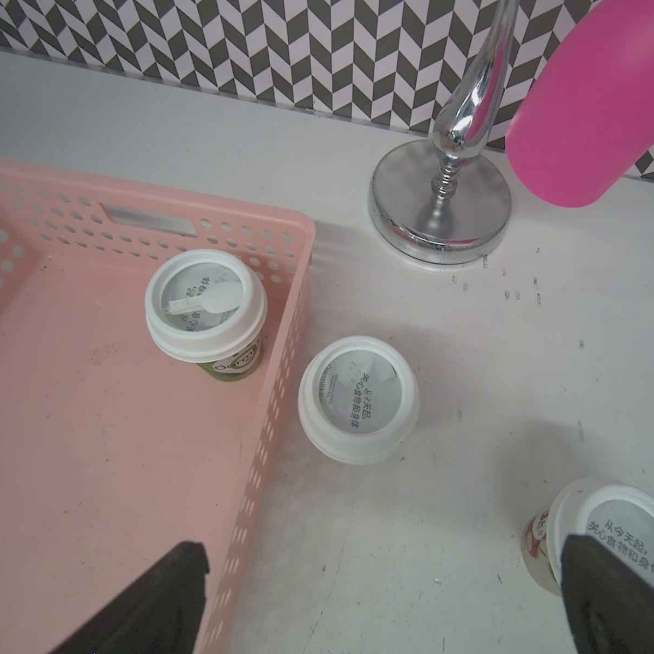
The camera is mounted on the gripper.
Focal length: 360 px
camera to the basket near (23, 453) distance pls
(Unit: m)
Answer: 0.249m.
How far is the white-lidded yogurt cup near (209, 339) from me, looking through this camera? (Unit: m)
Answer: 0.216m.
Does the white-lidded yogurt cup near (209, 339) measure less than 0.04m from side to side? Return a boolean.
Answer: False
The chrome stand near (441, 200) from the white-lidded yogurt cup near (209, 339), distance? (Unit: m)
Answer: 0.265m.
